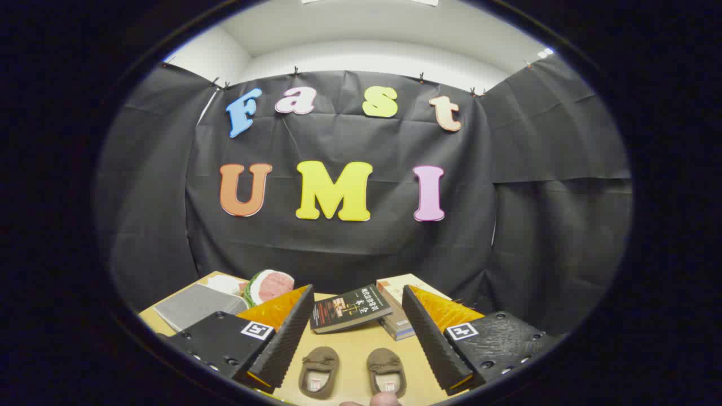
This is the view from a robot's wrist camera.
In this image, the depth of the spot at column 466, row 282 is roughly 0.819 metres.
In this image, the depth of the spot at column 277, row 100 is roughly 0.803 metres.
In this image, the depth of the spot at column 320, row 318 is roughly 0.466 metres.
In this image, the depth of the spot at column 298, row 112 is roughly 0.807 metres.
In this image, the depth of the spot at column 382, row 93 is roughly 0.832 metres.
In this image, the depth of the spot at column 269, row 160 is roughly 0.819 metres.
